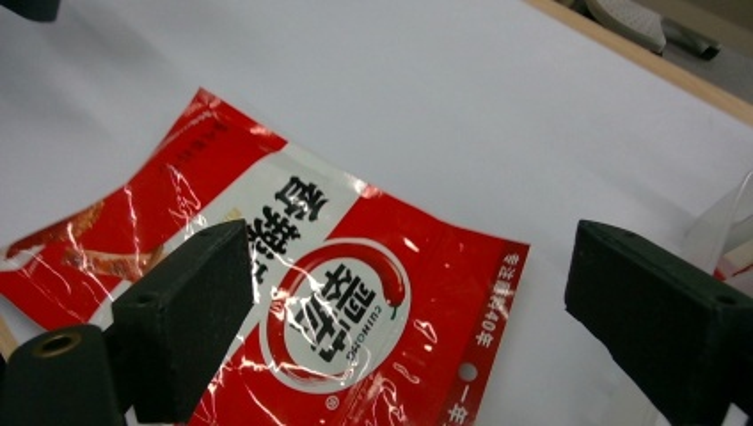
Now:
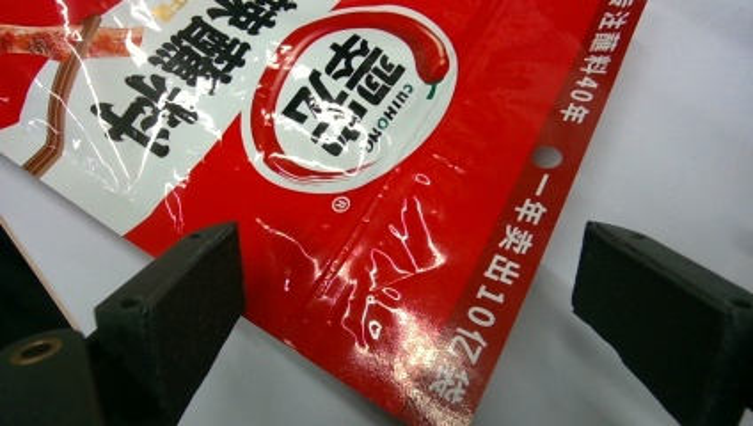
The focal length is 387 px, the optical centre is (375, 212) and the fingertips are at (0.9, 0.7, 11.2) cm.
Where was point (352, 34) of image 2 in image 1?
[340, 263]
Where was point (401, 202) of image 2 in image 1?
[373, 403]
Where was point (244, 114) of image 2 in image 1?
[261, 324]
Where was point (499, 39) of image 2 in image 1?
[437, 276]
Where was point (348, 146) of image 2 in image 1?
[337, 355]
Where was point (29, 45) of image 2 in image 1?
[110, 268]
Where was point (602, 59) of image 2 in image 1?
[500, 300]
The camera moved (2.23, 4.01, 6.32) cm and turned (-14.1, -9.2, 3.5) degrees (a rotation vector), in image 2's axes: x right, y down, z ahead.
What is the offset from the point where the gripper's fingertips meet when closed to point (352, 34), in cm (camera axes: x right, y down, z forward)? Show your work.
Match in image 1: (340, 263)
Lens distortion: small
Corrected for the turn = (340, 263) rotated by (14.1, 9.2, -3.5) degrees = (403, 167)
Parallax in y = 167 - 34 = 133 px
Pixels from centre = 167 - 212 = -45 px
Depth = (focal length · move down - pixels from centre · move ahead) / parallax = (387 · 4.01 - (-45) · 6.32) / 133 = (1551.87 - (-284.4)) / 133 = 1836.27 / 133 = 13.8 cm
Right of the camera = (x - centre x) · depth / focal length = (352 - 375) · 13.8 / 387 = -0.8 cm
Down from the camera = (y - centre y) · depth / focal length = (34 - 212) · 13.8 / 387 = -6.3 cm
From the fingertips = (right, down, depth) - fingertips = (-0.8, -6.3, 13.8) - (0.9, 0.7, 11.2) = (-1.7, -7.0, 2.6) cm
Would the fingertips close on that exact spot? no
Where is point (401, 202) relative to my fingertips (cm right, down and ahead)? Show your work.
Match in image 1: (373, 403)
Lens distortion: small
Corrected for the turn = (373, 403) rotated by (14.1, 9.2, -3.5) degrees = (442, 295)
Parallax in y = 295 - 202 = 93 px
Pixels from centre = 295 - 212 = 83 px
Depth = (focal length · move down - pixels from centre · move ahead) / parallax = (387 · 4.01 - 83 · 6.32) / 93 = (1551.87 - 524.56) / 93 = 1027.31 / 93 = 11.0 cm
Right of the camera = (x - centre x) · depth / focal length = (401 - 375) · 11.0 / 387 = 0.7 cm
Down from the camera = (y - centre y) · depth / focal length = (202 - 212) · 11.0 / 387 = -0.3 cm
From the fingertips = (right, down, depth) - fingertips = (0.7, -0.3, 11.0) - (0.9, 0.7, 11.2) = (-0.2, -1.0, -0.2) cm
Would the fingertips close on that exact spot? yes
